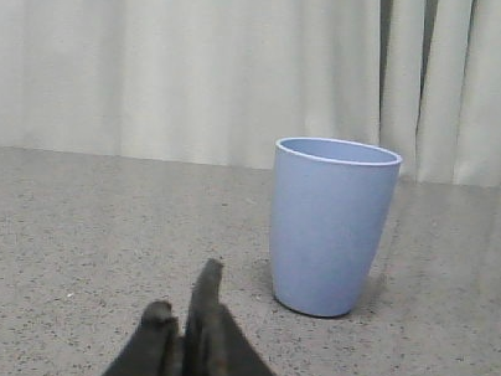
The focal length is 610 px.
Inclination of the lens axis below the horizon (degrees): 14
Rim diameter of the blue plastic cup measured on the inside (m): 0.075
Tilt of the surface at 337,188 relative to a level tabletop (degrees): 84
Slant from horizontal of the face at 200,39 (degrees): 87
